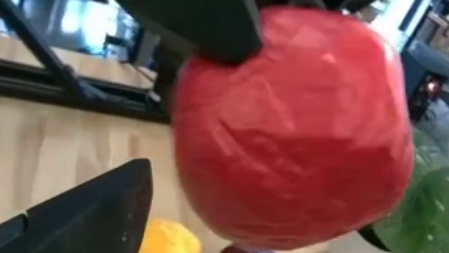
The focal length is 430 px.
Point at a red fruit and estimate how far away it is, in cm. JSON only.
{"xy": [293, 127], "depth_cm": 11.0}
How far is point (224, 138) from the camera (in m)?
0.113
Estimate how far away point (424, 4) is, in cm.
408.5
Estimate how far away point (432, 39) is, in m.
3.959
